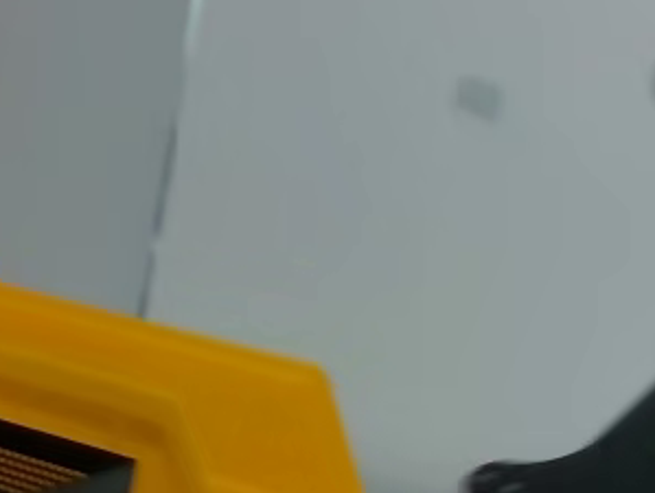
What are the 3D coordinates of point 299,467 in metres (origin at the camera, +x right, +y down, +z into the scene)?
(-0.012, 0.095, 0.568)

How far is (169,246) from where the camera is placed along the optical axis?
2.993 ft

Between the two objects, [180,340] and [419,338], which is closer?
[180,340]

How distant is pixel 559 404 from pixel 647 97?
0.189m

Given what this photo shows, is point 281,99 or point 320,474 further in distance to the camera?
point 281,99

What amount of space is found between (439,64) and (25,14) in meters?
0.266

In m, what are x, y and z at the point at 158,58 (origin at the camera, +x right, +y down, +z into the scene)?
(-0.108, -0.121, 0.866)

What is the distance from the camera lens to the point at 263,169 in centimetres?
88.8

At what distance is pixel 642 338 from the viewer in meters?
0.827

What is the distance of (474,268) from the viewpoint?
85.2cm

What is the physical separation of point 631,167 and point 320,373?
327 millimetres

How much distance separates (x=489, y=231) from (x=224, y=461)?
322mm

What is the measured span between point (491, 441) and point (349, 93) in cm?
23.9

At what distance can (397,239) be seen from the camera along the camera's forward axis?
86.5 centimetres

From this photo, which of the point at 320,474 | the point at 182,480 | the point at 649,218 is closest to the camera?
the point at 182,480

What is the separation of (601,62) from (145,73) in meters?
0.275

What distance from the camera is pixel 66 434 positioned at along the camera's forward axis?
1.531ft

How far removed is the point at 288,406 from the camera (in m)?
0.569

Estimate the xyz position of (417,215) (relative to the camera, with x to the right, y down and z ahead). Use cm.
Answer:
(5.6, -1.9, 86.1)

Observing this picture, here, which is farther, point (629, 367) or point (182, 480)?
point (629, 367)

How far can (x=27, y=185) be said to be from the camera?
750 mm

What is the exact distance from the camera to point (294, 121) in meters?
0.880

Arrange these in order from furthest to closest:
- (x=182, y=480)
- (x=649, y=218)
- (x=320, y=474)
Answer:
(x=649, y=218), (x=320, y=474), (x=182, y=480)
